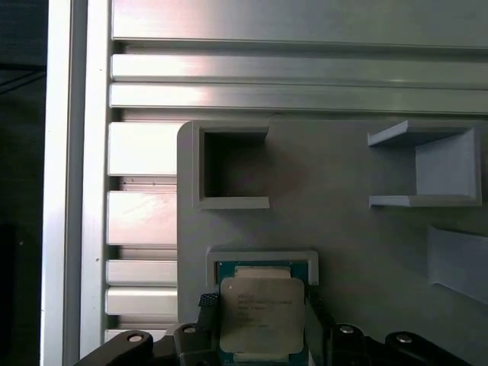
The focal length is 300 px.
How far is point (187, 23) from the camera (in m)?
0.18
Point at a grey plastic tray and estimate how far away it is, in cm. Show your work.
Location: (317, 171)
Edges: (178, 242), (427, 242)
Span in the image = 427 - 178 = 249 px
Actual span ≈ 14.0 cm
Depth = focal length × actual span / span in the image = 300 × 14.0 / 249 = 16.9 cm
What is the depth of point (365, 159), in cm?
17.1
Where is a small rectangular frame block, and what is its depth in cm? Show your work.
Location: (447, 155)
Edges: (424, 121), (424, 206)
Span in the image = 206 - 121 = 85 px
Actual span ≈ 3.7 cm
Depth = focal length × actual span / span in the image = 300 × 3.7 / 85 = 13.1 cm
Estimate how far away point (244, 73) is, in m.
0.18
